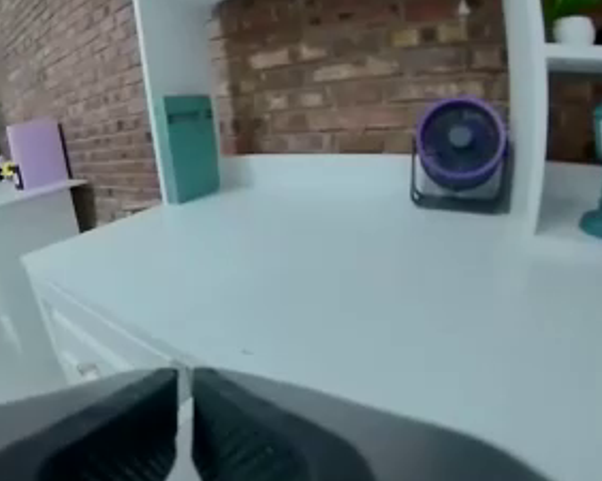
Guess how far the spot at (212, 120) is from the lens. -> 77.4 cm.
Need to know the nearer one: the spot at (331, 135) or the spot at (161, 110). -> The spot at (161, 110).
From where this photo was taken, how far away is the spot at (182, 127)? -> 67.6 cm.
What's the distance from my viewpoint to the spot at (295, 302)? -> 34.0 cm.
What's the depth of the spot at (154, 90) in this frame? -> 62.0 cm.
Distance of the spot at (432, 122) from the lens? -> 57.7 cm.
